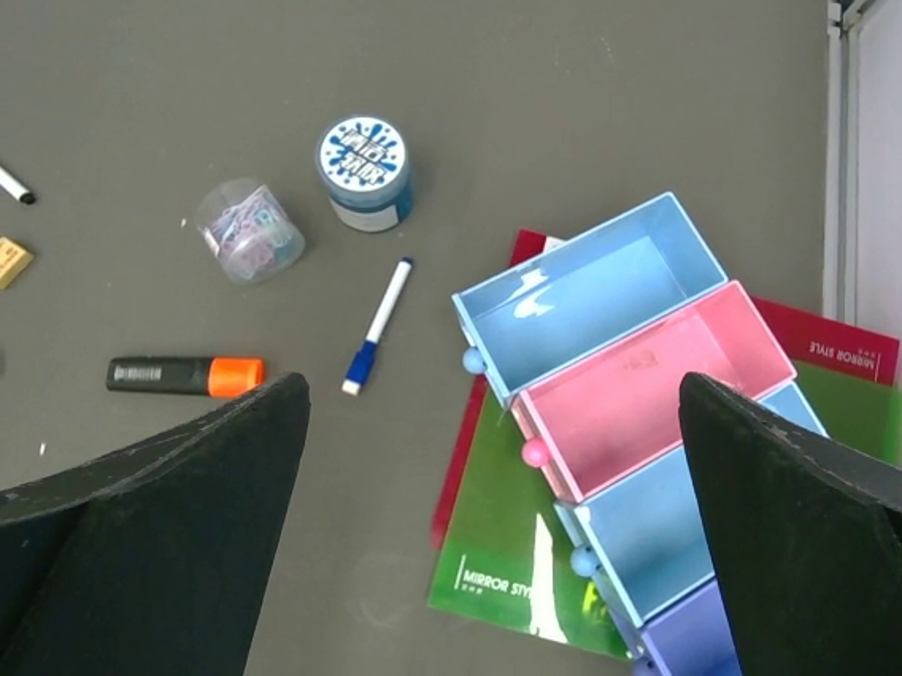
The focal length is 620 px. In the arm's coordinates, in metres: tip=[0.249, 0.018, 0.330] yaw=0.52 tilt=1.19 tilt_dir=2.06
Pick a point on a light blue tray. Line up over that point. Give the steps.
Light blue tray: pixel (537, 318)
Going straight down, the gripper lands at: (457, 466)
Error right in the image ≈ 0.056 m
Error up in the image ≈ 0.107 m
Image right, in the arm's axes = (cos(yaw), sin(yaw)) = (cos(0.52), sin(0.52)) = (0.868, 0.497)
Image up, in the arm's axes = (-sin(yaw), cos(yaw)) = (-0.497, 0.868)
Move = error right × image right + error up × image up = 0.056 × (0.868, 0.497) + 0.107 × (-0.497, 0.868) = (-0.005, 0.121) m
Target = tip + move = (0.249, 0.018) + (-0.005, 0.121) = (0.244, 0.139) m
Distance to move = √((-0.005)² + 0.121²) = 0.121 m
Already lined up (within 0.02 m)? 0.121 ≥ 0.02, so no
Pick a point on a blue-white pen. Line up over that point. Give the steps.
Blue-white pen: pixel (358, 373)
Going straight down, the gripper lands at: (457, 466)
Error right in the image ≈ -0.075 m
Error up in the image ≈ 0.062 m
Image right, in the arm's axes = (cos(yaw), sin(yaw)) = (cos(0.52), sin(0.52)) = (0.868, 0.497)
Image up, in the arm's axes = (-sin(yaw), cos(yaw)) = (-0.497, 0.868)
Move = error right × image right + error up × image up = -0.075 × (0.868, 0.497) + 0.062 × (-0.497, 0.868) = (-0.096, 0.017) m
Target = tip + move = (0.249, 0.018) + (-0.096, 0.017) = (0.153, 0.035) m
Distance to move = √((-0.096)² + 0.017²) = 0.097 m
Already lined up (within 0.02 m)? 0.097 ≥ 0.02, so no
